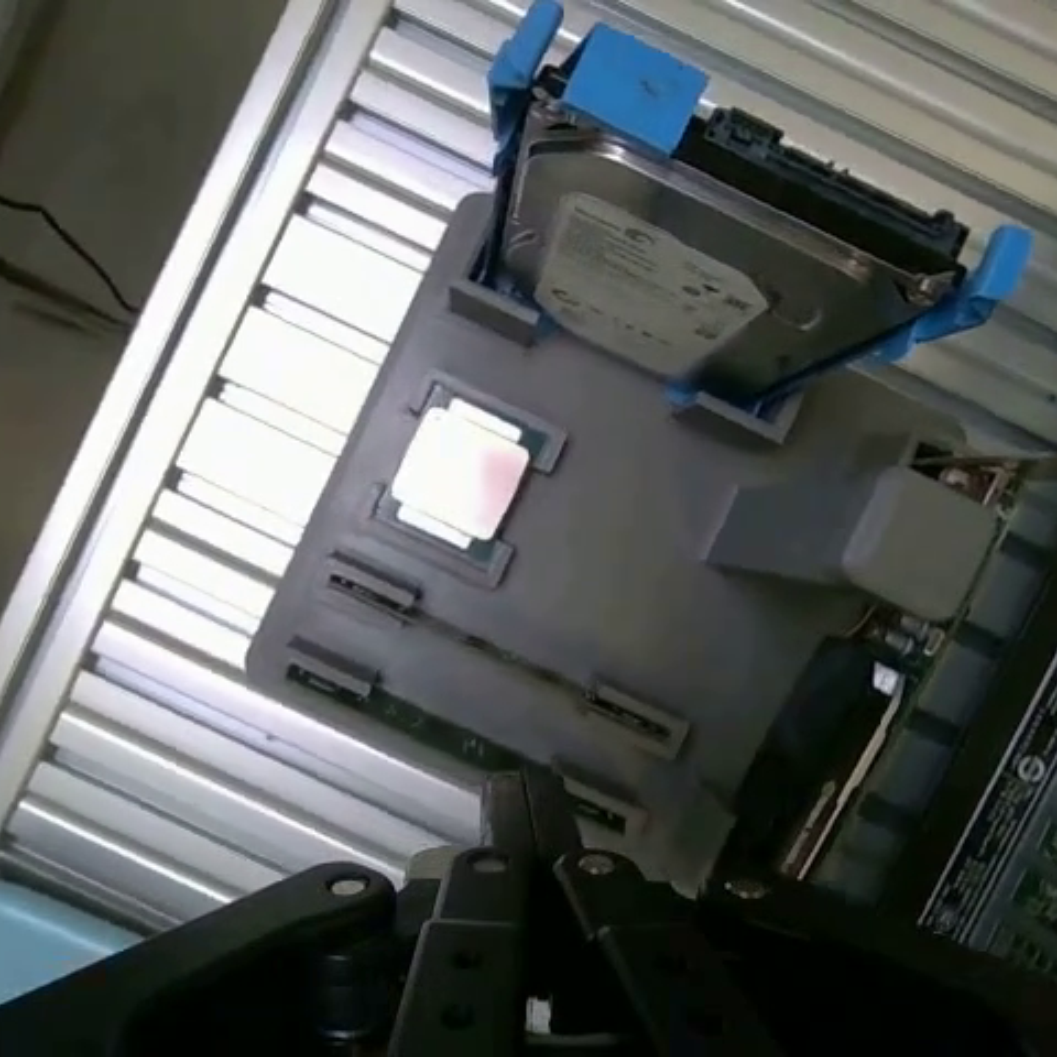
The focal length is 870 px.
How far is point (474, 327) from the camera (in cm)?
33.0
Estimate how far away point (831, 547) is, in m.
0.211
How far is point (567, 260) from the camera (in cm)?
25.6
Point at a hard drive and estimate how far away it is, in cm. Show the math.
Position in the image: (734, 263)
Edges: (515, 153), (881, 333)
Size in pixels = √((881 - 515)² + (333 - 153)²) = 408 px
Actual size ≈ 10.0 cm
Depth = focal length × actual size / size in pixels = 870 × 10.0 / 408 = 21.3 cm
